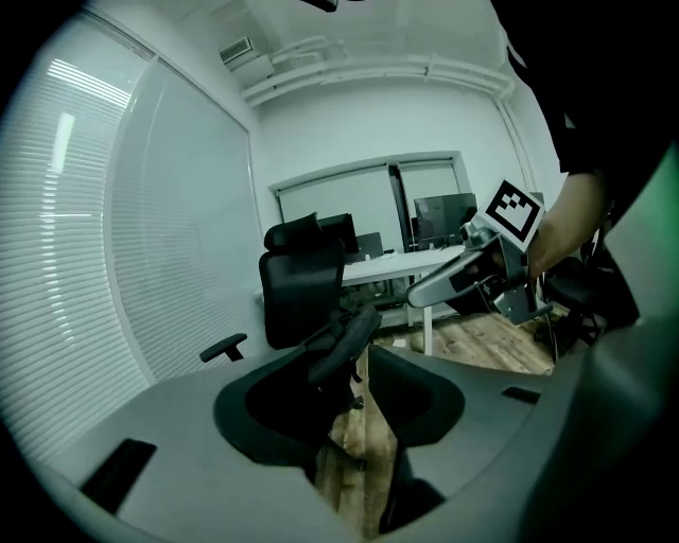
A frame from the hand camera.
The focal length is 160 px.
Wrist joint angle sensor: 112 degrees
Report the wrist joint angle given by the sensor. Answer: The wrist joint angle is 112 degrees.
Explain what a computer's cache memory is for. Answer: Cache memory keeps frequently used data close to the processor so it can be accessed faster.
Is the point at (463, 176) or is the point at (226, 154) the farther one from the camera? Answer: The point at (463, 176).
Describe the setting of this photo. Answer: It is an office-like room with white walls, a desk and window blinds.
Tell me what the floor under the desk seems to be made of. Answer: It seems to be made of wood or wood-look planks.
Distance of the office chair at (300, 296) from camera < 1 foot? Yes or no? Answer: No.
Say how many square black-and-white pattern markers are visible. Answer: One marker.
